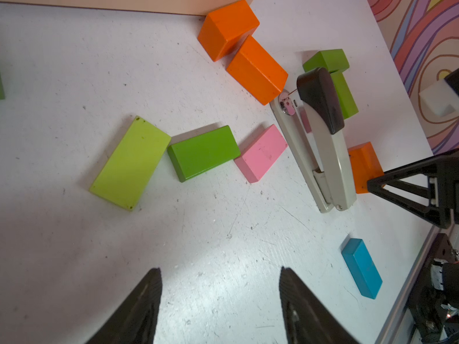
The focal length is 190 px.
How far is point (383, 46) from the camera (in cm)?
44.1
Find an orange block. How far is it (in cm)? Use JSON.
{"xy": [230, 23], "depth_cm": 18.7}
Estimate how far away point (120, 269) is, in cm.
13.2
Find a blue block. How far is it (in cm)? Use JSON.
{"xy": [355, 253], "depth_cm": 22.8}
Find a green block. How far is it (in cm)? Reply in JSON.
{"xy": [119, 185], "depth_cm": 13.0}
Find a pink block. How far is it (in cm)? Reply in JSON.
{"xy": [259, 156], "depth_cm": 19.0}
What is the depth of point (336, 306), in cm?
21.7
